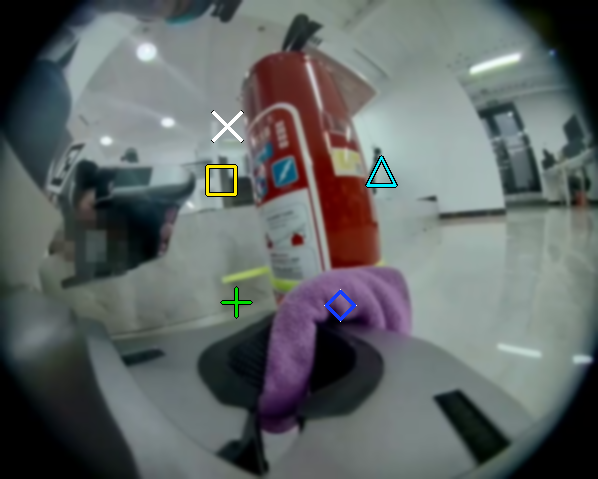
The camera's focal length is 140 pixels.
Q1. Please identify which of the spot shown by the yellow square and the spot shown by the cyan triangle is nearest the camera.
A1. the spot shown by the yellow square

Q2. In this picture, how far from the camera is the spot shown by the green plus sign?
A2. It's 0.394 meters away.

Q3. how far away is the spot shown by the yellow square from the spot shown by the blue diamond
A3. About 2.435 meters, straight-line.

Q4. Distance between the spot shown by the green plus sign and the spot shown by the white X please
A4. About 7.752 meters apart.

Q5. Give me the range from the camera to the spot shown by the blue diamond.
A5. Around 0.079 meters.

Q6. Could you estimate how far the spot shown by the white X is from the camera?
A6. It's about 5.028 meters away.

